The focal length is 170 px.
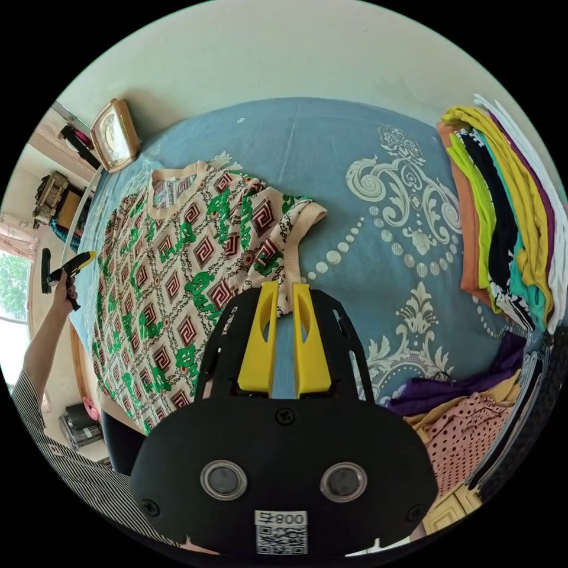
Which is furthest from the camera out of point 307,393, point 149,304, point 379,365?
point 149,304

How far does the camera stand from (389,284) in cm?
20.9

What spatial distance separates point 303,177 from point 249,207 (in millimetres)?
111

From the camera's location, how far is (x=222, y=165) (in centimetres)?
29.2

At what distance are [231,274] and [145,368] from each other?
297mm

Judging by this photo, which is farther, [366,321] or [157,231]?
[157,231]

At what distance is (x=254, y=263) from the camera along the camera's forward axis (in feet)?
0.74

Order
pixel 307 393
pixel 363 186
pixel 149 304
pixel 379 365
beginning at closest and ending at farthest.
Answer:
1. pixel 307 393
2. pixel 379 365
3. pixel 363 186
4. pixel 149 304

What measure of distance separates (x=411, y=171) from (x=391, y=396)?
0.40m

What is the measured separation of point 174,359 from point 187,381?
0.05 meters

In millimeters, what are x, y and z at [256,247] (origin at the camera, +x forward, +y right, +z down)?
(239, -44, -61)

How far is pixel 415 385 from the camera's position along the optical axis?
0.17 metres

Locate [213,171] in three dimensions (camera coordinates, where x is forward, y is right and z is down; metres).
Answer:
(0.284, -0.156, -0.250)

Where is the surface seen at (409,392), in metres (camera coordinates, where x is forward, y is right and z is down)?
(0.171, 0.178, 0.149)

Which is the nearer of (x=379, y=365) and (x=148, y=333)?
(x=379, y=365)

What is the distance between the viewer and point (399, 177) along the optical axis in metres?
0.23

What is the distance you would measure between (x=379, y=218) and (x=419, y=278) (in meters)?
0.11

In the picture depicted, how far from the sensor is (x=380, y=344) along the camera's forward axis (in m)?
0.20

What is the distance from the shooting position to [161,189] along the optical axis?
1.063 feet

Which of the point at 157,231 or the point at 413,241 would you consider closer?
the point at 413,241

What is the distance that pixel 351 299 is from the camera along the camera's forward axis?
0.22m

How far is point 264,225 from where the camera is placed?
239mm

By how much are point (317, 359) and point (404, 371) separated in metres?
0.22
